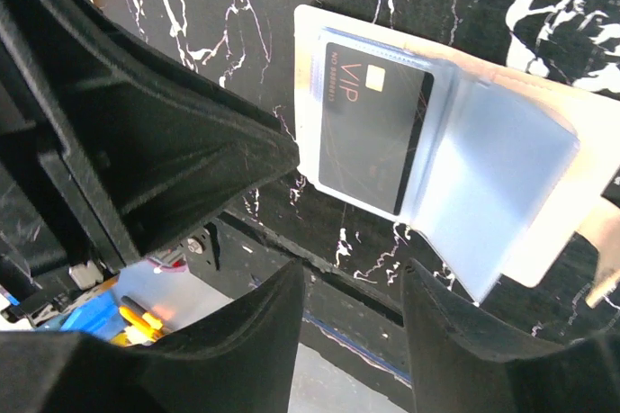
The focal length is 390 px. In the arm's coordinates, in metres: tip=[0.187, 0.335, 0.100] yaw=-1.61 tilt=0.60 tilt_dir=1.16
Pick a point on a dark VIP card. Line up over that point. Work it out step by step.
Dark VIP card: pixel (378, 90)
Where the gripper would land: (427, 177)
Error right in the picture ≈ -0.029 m
Error up in the picture ≈ 0.041 m
Picture right, in the arm's axes = (cos(yaw), sin(yaw)) = (cos(-1.61), sin(-1.61)) = (-0.039, -0.999)
Picture up, in the arm's axes = (-sin(yaw), cos(yaw)) = (0.999, -0.039)
Move = error right × picture right + error up × picture up = -0.029 × (-0.039, -0.999) + 0.041 × (0.999, -0.039) = (0.042, 0.027) m
Goal = tip + move = (0.187, 0.335) + (0.042, 0.027) = (0.229, 0.362) m
Length of the move = √(0.042² + 0.027²) = 0.050 m
Already lined up (within 0.02 m)? 0.050 ≥ 0.02, so no
